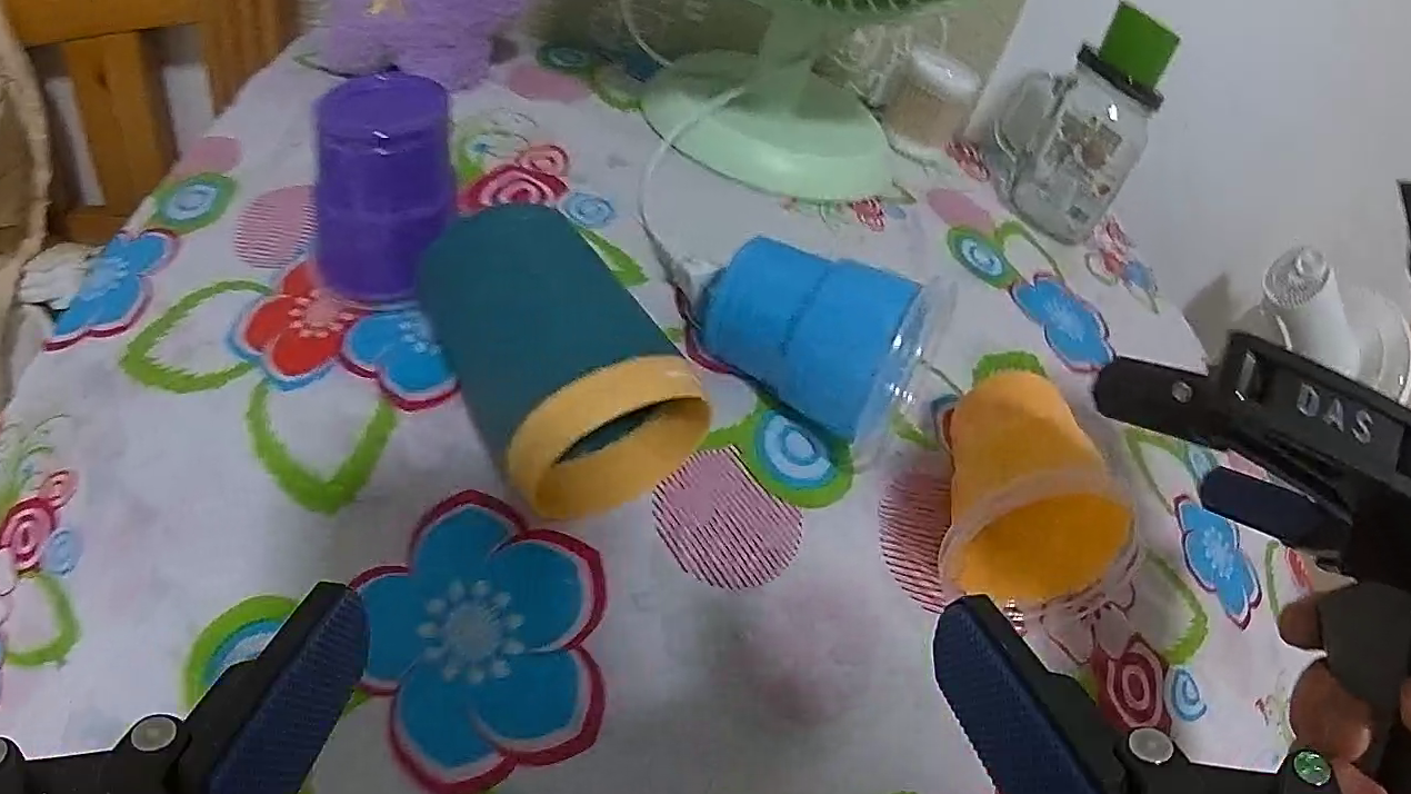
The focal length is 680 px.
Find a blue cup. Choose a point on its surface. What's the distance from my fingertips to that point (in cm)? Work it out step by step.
Where the fingertips would meet: pixel (644, 572), depth ≈ 13.1 cm
Blue cup: pixel (820, 333), depth ≈ 22.9 cm
Ahead = object depth − fingertip depth = 22.9 − 13.1 = 9.8 cm
Right of the fingertips ≈ 6.0 cm
Down from the fingertips ≈ -5.6 cm
Total distance = √(ahead² + right² + down²) = √(9.8² + 6.0² + (-5.6)²) = 12.8 cm
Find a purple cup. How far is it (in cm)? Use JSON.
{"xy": [382, 197], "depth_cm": 23.0}
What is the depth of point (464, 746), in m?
0.169
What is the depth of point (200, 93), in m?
0.463
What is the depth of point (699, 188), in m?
0.369
